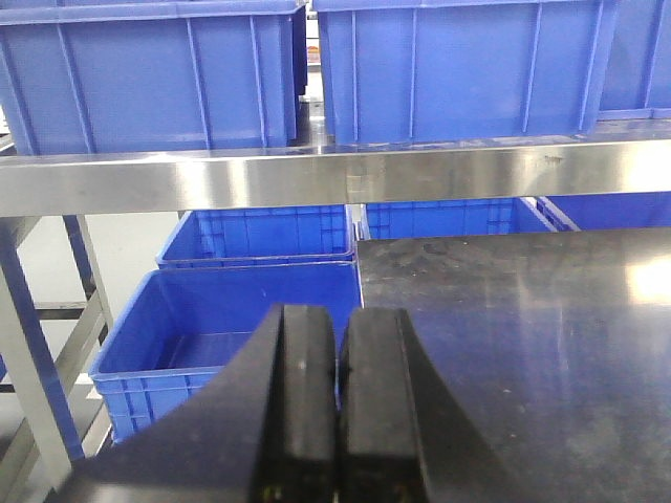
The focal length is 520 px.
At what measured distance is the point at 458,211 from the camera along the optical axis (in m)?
1.31

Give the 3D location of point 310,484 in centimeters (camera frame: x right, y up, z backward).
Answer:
(-0.2, -3.9, -7.9)

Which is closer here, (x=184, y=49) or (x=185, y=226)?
(x=184, y=49)

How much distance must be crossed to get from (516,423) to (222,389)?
0.32m

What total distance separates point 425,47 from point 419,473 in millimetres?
572

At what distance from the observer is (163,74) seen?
57.4 centimetres

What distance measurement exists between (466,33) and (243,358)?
56.5 centimetres

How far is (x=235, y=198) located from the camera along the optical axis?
22.99 inches

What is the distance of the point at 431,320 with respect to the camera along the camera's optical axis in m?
0.46

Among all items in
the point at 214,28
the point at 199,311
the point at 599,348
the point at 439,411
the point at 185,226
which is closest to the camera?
the point at 439,411

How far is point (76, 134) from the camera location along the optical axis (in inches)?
23.64

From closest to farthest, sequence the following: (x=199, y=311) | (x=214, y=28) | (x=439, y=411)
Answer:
(x=439, y=411), (x=214, y=28), (x=199, y=311)

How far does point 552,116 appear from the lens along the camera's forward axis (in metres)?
0.62

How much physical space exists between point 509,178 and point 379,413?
53.3 cm

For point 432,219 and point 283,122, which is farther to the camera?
point 432,219

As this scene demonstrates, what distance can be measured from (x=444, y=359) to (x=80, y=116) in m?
0.47

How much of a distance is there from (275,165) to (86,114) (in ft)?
0.73

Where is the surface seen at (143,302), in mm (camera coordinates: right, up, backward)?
(-345, -140, -993)

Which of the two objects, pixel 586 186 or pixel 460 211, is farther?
pixel 460 211

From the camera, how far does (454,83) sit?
0.60 m

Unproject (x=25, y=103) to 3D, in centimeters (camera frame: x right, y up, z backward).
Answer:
(-33.4, 14.1, -58.5)

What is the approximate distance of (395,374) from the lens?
9.1 cm

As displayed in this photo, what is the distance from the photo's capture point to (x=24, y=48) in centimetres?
55.7
